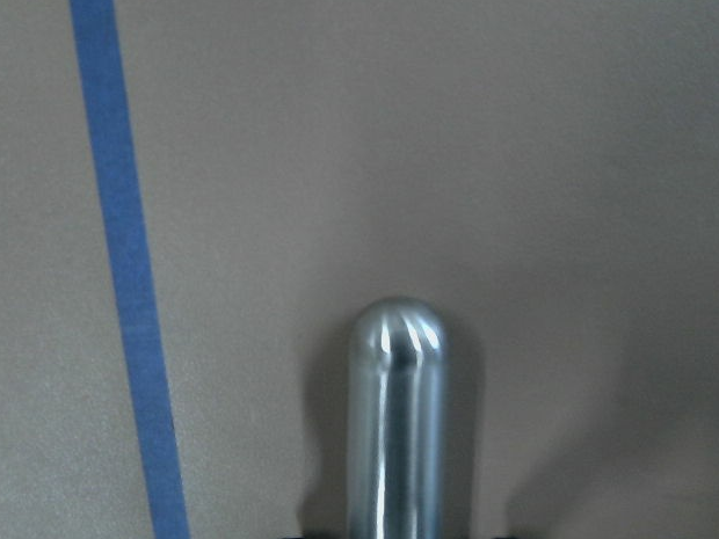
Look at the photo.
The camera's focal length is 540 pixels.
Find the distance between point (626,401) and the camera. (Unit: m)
0.15 m
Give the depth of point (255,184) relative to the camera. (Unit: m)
0.13 m
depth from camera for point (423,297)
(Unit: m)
0.14 m
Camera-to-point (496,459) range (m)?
0.15 m
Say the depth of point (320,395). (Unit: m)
0.14 m
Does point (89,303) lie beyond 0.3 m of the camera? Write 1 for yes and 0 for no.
0
